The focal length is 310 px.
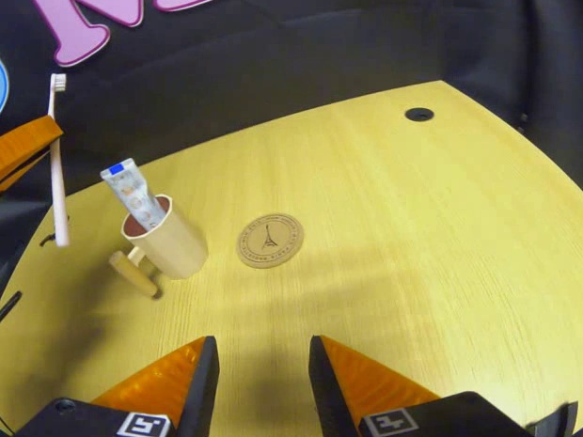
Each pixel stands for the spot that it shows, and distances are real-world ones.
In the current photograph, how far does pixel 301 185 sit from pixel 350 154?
102 millimetres

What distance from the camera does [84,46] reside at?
345 millimetres

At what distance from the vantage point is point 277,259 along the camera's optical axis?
361 millimetres

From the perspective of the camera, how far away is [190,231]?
370 mm

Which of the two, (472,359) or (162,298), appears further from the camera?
(162,298)

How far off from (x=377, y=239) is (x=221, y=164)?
1.161 feet

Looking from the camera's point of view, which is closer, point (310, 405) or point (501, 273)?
point (310, 405)

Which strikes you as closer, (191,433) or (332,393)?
(191,433)

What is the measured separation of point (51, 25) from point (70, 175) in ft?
1.431

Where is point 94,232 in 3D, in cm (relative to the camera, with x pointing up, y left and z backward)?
(-3.6, 39.7, -51.9)

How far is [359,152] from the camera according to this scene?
0.466 m

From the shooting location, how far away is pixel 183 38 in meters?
0.403

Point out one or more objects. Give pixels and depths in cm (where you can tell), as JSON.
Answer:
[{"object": "yellow desktop", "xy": [406, 241], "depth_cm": 32.6}, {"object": "toothpaste tube", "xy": [133, 191], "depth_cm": 31.8}, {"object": "beige cup", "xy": [171, 241], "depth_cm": 34.4}, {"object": "white toothbrush", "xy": [55, 164]}, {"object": "round brown coaster", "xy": [271, 241], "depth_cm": 38.8}]

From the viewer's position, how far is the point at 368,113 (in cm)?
54.6

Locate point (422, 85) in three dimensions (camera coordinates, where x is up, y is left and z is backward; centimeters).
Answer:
(32.7, -30.0, -56.7)

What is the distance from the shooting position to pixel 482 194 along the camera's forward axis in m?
0.330

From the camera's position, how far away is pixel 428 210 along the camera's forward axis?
0.345 metres

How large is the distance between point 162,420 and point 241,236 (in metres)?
0.348
